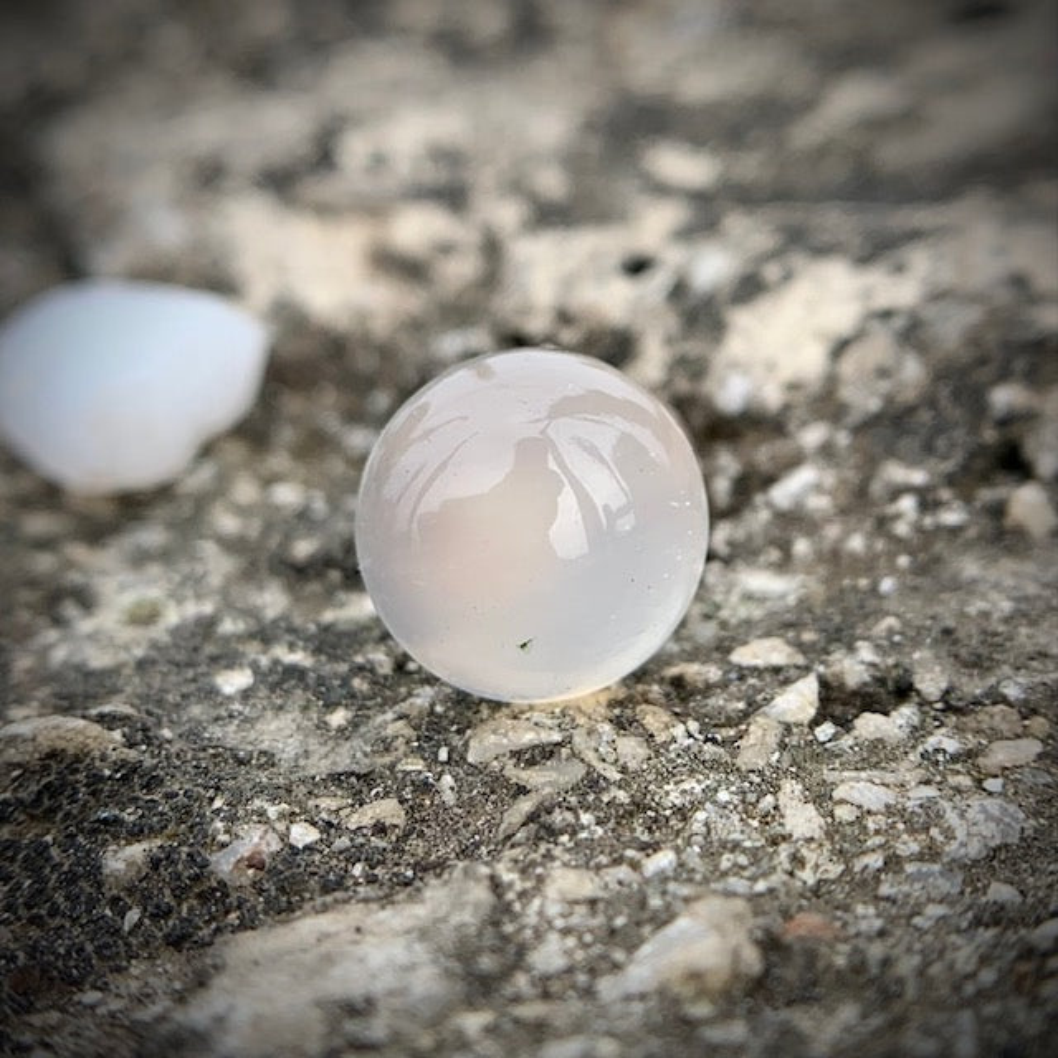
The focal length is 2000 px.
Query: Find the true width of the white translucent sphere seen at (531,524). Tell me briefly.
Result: About 0.6 inches, judging by the image.
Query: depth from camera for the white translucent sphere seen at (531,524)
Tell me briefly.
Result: It's about 3.4 inches away.
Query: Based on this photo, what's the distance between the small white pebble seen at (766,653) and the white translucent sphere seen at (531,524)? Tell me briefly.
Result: I'd say 0.7 inches.
